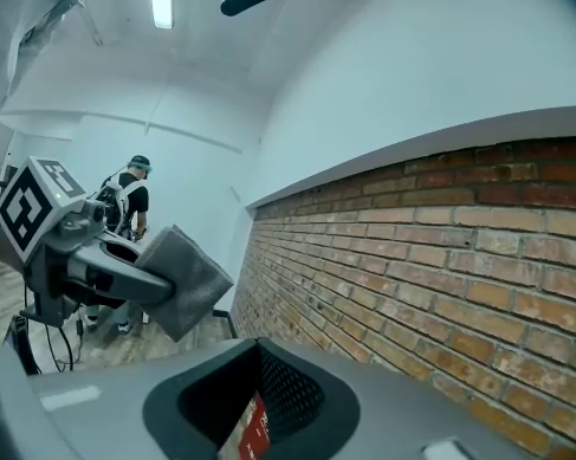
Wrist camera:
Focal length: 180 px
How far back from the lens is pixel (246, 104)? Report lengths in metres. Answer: Estimated at 2.256 metres.
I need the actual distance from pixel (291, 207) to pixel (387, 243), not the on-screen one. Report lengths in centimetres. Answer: Best guess: 82.9 centimetres.
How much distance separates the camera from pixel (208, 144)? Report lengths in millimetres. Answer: Depth: 2027 millimetres.
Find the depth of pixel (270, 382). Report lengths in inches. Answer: Approximately 3.1 inches.
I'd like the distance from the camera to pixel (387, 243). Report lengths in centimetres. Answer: Estimated at 58.3 centimetres.
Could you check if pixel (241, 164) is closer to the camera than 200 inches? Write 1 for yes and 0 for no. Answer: 1
